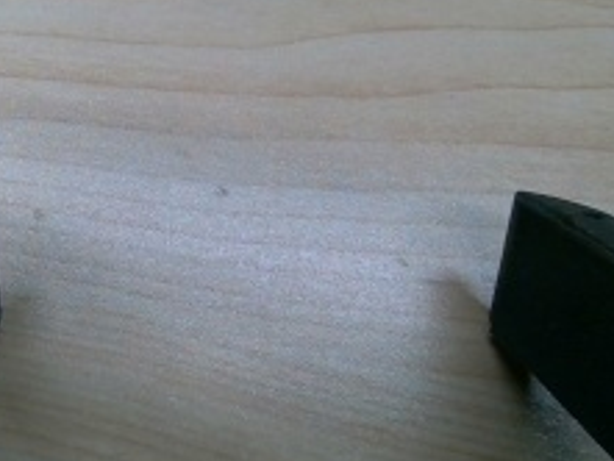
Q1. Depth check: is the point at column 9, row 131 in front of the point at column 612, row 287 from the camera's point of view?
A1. no

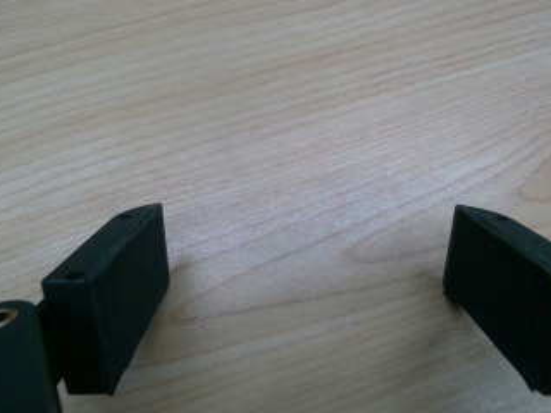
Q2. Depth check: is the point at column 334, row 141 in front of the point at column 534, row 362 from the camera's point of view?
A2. no

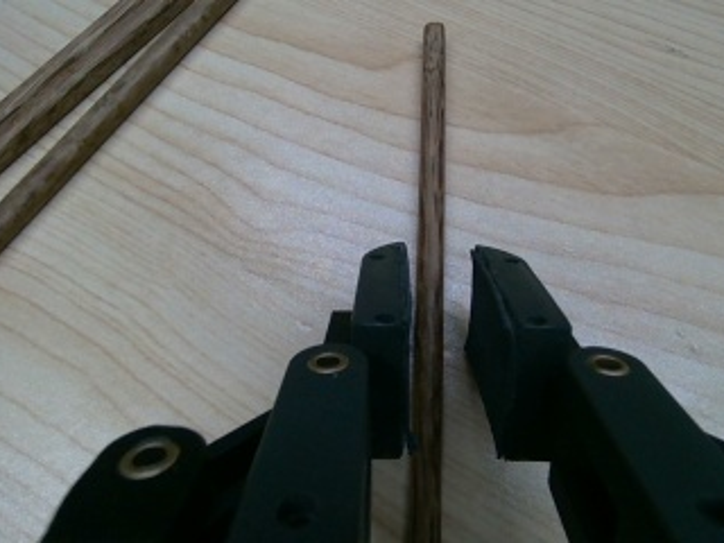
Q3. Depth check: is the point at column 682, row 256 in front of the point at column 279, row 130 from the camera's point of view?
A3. yes

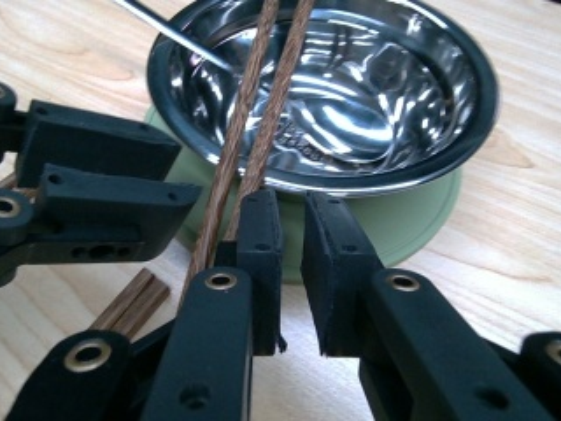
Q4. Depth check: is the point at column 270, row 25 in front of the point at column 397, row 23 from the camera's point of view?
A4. yes

